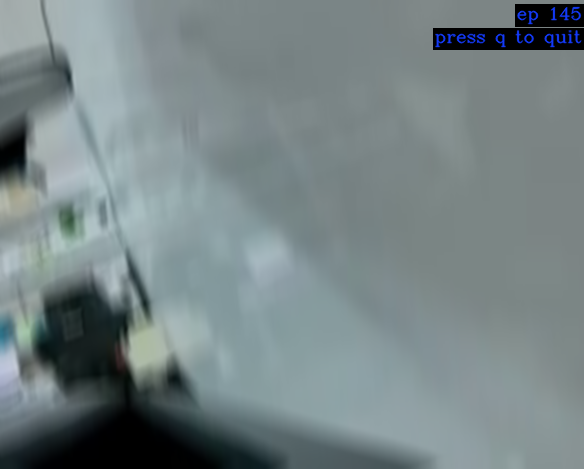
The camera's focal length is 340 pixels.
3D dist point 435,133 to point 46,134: 396 cm
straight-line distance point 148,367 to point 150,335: 8 cm
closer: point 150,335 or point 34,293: point 150,335
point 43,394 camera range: 150 cm
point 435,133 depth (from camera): 10 cm
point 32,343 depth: 136 cm
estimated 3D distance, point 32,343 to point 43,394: 41 cm
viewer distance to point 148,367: 78 cm
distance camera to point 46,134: 287 cm
